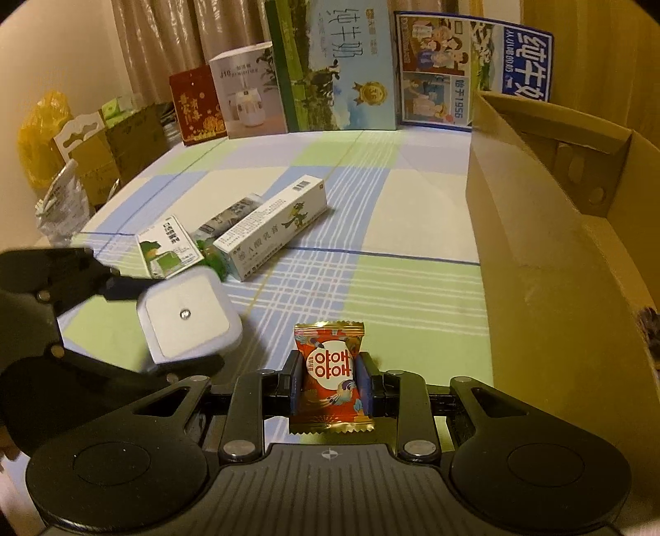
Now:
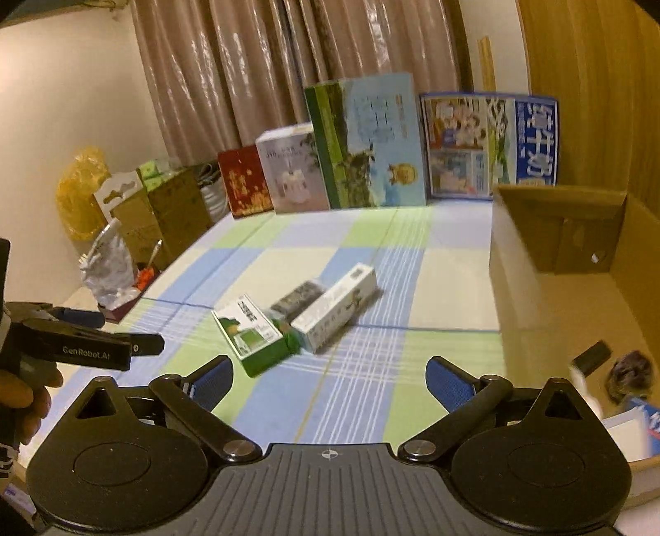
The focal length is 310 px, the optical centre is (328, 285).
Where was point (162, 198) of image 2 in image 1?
[121, 135]
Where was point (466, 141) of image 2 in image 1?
[445, 64]
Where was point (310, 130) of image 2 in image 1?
[269, 46]
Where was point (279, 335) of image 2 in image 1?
[200, 257]
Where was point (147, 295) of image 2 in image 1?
[84, 229]
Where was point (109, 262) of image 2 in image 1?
[66, 205]
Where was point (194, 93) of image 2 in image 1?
[163, 31]
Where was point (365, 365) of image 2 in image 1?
[302, 295]
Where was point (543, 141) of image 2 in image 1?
[534, 74]
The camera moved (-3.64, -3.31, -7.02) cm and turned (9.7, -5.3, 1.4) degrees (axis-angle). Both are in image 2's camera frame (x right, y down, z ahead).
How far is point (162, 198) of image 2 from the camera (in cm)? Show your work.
In image 1: (121, 135)
Lens distortion: too large to triangulate
Depth by eye ≈ 113.9 cm
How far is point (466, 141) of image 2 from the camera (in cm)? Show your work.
In image 1: (445, 64)
Lens distortion: too large to triangulate
Depth by eye ≈ 51.0 cm
